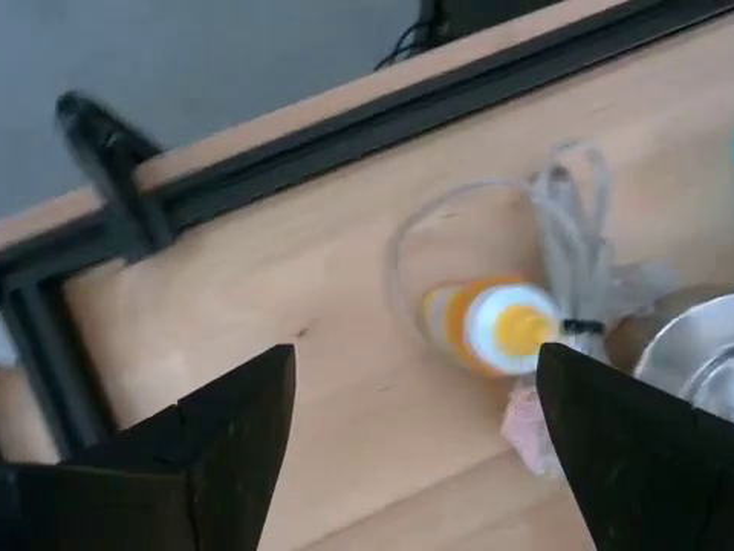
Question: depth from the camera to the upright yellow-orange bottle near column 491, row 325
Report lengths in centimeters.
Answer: around 15.7 centimeters

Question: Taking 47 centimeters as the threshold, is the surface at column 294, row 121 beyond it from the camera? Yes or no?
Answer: no

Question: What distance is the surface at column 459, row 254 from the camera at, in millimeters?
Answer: around 237 millimeters

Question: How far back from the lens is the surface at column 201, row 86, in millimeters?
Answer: around 1016 millimeters

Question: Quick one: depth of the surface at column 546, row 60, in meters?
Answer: around 0.233 meters

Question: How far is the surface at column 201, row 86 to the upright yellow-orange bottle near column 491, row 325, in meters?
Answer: around 1.019 meters

